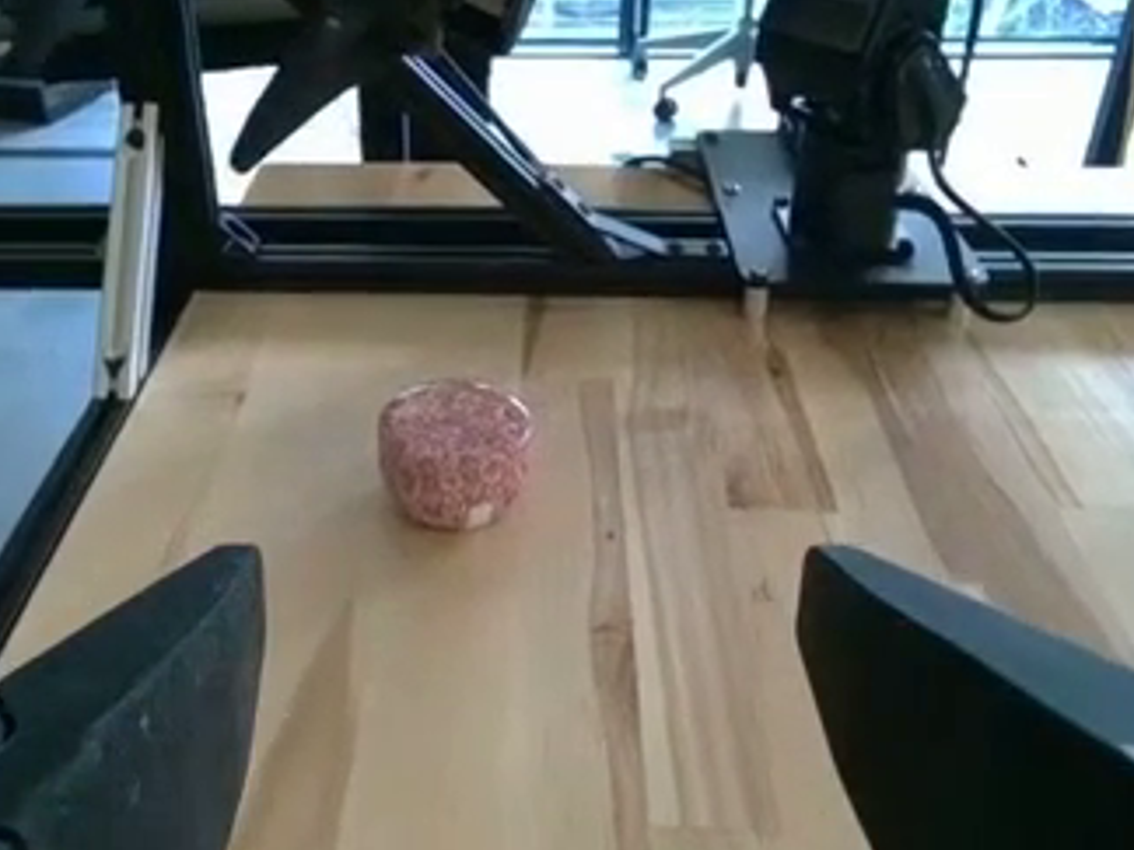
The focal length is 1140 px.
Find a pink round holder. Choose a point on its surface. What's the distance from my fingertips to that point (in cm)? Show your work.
Where the fingertips would meet: pixel (555, 585), depth ≈ 10.9 cm
Pink round holder: pixel (449, 425), depth ≈ 45.4 cm
Ahead = object depth - fingertip depth = 45.4 - 10.9 = 34.5 cm
Right of the fingertips ≈ -0.9 cm
Down from the fingertips ≈ -0.5 cm
Straight-line distance = sqrt(ahead^2 + right^2 + down^2) = sqrt(34.5^2 + (-0.9)^2 + (-0.5)^2) = 34.5 cm
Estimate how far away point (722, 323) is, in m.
0.59
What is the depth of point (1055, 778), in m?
0.07
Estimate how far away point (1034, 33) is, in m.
3.23
